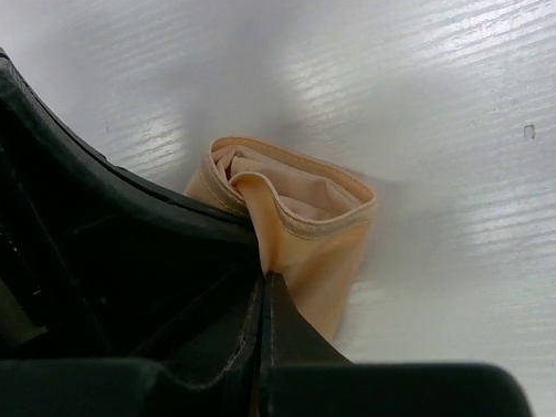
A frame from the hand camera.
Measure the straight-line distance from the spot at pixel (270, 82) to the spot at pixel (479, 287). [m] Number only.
0.108
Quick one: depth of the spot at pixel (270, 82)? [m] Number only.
0.164
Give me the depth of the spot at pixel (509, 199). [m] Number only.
0.148
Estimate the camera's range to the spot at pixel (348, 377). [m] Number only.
0.032
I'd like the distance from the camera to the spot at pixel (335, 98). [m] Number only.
0.158
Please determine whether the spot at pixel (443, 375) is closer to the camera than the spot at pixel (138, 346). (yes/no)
yes
